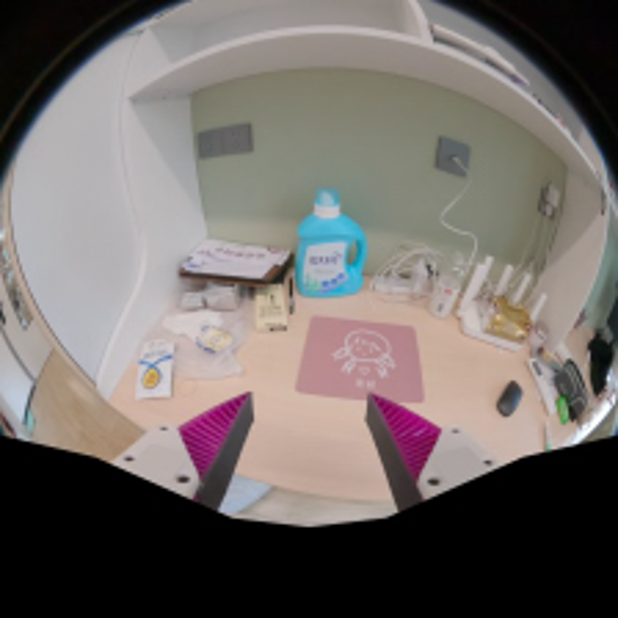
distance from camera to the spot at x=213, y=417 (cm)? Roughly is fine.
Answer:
12 cm.
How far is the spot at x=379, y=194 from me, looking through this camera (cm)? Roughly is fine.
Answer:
55 cm.
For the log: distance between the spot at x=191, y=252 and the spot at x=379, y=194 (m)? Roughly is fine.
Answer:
0.56 m.
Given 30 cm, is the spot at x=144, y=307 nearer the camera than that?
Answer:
No.
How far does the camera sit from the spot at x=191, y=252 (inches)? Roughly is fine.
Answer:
26 in.
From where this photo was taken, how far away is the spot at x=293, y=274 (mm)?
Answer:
708 mm.
